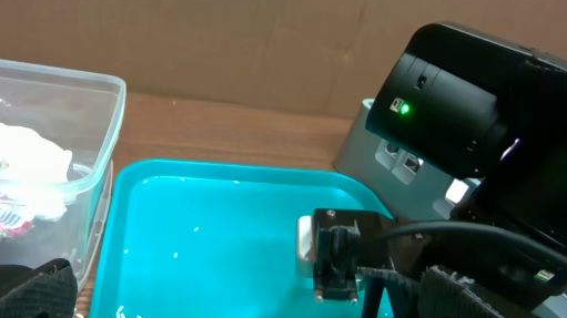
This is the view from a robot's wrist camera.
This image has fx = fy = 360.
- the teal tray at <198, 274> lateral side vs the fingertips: left
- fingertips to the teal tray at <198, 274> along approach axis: 6.0 inches
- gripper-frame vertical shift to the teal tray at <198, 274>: 5.9 inches down
